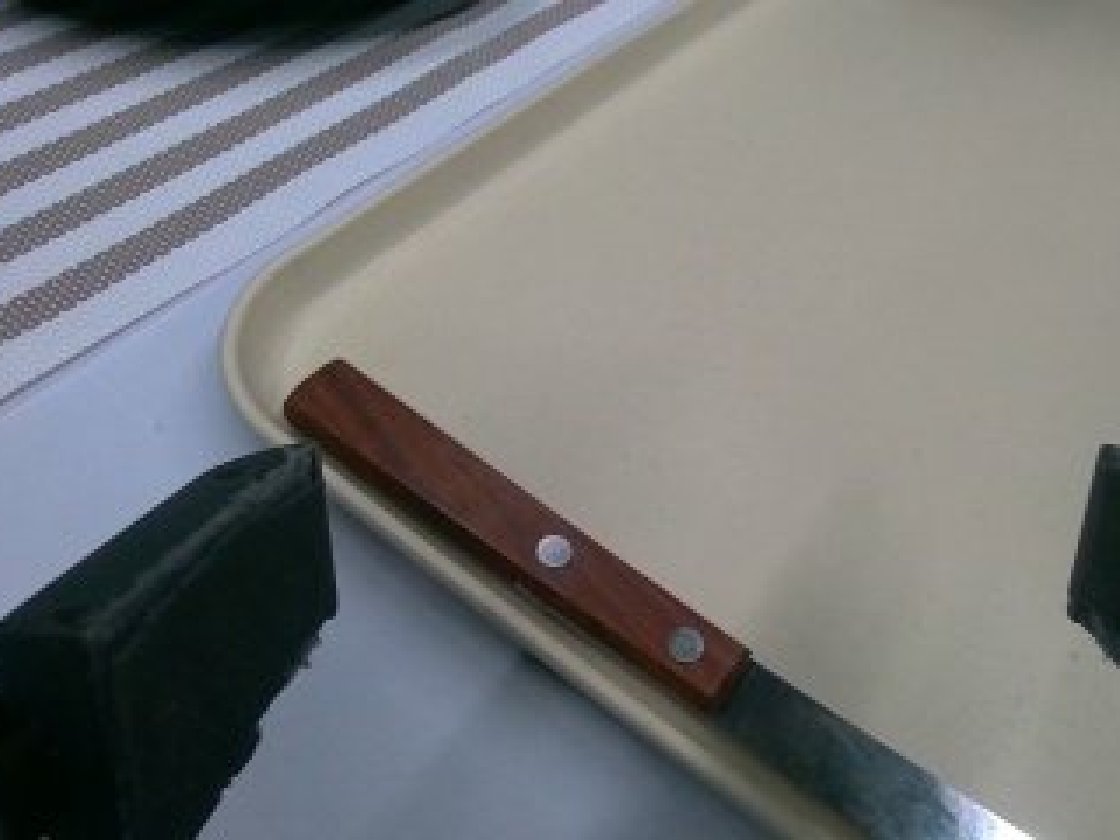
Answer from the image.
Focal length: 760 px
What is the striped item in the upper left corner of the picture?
It looks like a woven placemat or mat with brown and white stripes.
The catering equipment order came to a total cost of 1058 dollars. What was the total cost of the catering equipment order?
1058 dollars
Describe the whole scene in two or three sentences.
A knife with a reddish-brown handle lies along the edge of a cream-coloured tray on a white surface. A brown and white striped mat sits beside the tray, and dark gripper fingers reach in from the left and right edges.
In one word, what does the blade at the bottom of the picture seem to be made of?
Metal
What length does the brown wooden handle @ (512, 533) have?
0.098 m
From this photo, how wide is the brown wooden handle @ (512, 533)?
0.013 m
